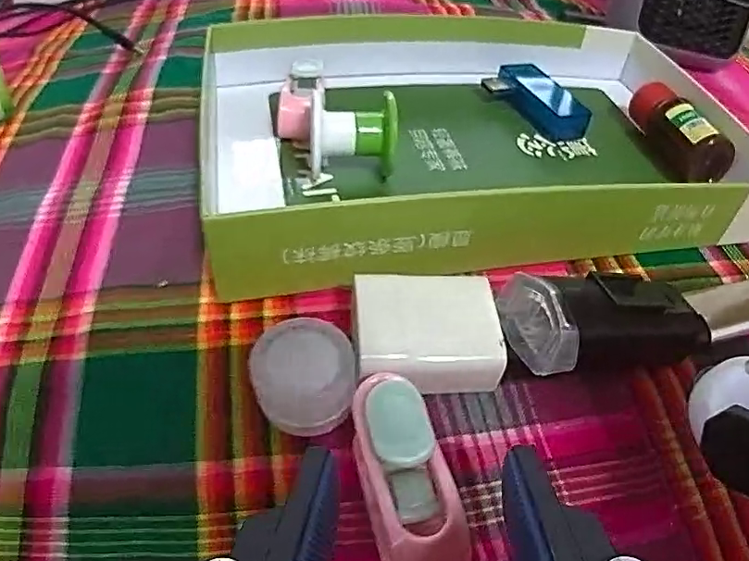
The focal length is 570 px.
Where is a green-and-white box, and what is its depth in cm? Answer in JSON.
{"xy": [465, 233], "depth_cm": 17.4}
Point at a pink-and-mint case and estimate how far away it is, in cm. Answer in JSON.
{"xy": [409, 483], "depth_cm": 12.2}
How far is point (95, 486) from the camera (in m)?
0.129
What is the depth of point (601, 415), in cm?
16.2
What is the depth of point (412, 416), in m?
0.131
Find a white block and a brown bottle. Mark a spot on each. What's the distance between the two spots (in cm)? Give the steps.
White block: at (428, 330), depth ≈ 15.0 cm
Brown bottle: at (682, 131), depth ≈ 23.2 cm
Offset in the image plane ≈ 14.9 cm
Depth offset = 23.2 − 15.0 = 8.2 cm
Straight-line distance = √(offset in the image plane² + depth offset²) = √(14.9² + 8.2²) = 17.0 cm
